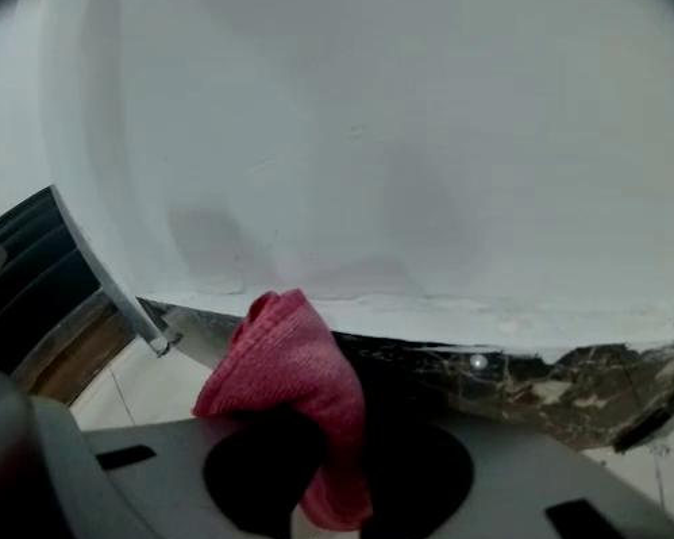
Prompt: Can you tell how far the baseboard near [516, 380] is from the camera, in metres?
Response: about 0.056 m

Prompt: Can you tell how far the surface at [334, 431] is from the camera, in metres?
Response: about 0.064 m

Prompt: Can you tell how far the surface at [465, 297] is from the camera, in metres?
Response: about 0.070 m

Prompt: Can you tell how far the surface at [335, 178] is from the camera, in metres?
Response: about 0.077 m

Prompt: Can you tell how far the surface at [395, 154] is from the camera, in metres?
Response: about 0.064 m

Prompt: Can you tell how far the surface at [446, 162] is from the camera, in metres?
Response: about 0.058 m

